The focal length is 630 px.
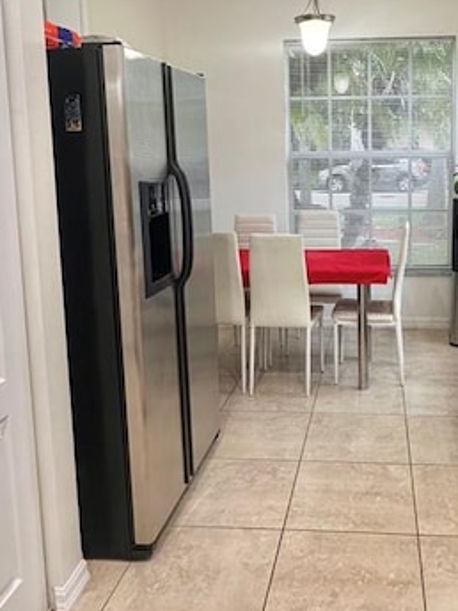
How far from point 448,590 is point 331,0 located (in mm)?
3996

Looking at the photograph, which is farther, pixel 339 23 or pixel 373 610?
pixel 339 23

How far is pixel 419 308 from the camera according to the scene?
16.0 feet

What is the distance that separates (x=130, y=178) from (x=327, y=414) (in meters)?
1.92

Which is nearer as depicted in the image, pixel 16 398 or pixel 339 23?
pixel 16 398

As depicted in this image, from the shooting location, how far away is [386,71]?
4503 mm

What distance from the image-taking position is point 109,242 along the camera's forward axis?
2161 mm

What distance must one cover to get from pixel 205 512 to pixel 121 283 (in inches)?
42.9

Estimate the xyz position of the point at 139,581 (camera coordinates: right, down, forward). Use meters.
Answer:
(-0.27, 0.91, 2.37)

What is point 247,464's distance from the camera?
3.08 m

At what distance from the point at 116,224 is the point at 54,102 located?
1.45 feet

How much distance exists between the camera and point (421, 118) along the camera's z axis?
4.53m

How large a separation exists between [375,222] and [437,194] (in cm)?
54

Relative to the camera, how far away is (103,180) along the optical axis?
2.09m

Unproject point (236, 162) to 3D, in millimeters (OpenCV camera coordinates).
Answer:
(90, -1172, 4952)

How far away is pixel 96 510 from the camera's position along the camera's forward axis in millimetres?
2465

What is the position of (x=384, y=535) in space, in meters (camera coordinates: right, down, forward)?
(0.61, 0.85, 2.44)

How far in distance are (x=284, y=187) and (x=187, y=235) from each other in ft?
7.99

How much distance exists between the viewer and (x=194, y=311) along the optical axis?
286cm

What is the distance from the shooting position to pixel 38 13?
1929 mm
